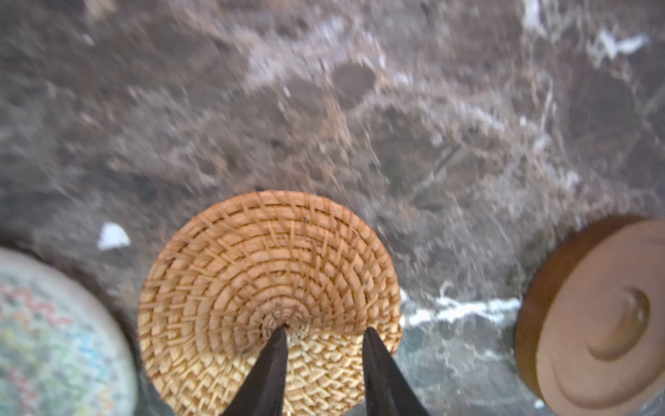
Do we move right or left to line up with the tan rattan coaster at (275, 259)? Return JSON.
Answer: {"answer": "left"}
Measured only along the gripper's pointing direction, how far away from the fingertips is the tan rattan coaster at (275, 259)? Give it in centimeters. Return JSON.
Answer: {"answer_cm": 1.0}
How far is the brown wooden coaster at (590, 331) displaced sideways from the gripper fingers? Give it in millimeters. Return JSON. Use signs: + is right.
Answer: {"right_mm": 137}
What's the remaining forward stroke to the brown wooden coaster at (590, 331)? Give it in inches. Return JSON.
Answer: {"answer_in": 0.7}
